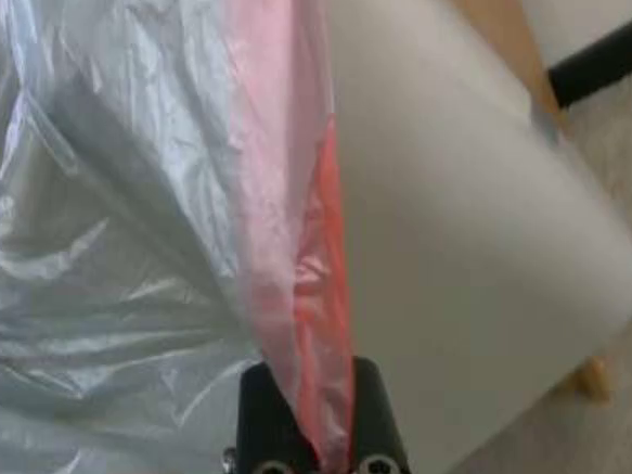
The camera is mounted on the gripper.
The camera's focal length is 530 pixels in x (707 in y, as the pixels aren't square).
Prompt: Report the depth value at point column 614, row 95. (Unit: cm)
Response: approx. 72.5 centimetres

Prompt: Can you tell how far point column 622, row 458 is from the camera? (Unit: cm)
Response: approx. 49.6 centimetres

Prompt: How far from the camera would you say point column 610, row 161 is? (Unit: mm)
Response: approx. 675 millimetres

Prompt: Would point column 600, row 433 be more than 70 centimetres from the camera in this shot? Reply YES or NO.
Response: NO

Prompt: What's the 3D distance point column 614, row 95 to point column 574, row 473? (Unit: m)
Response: approx. 0.392 metres

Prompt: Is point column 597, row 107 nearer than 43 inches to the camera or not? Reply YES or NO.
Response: YES

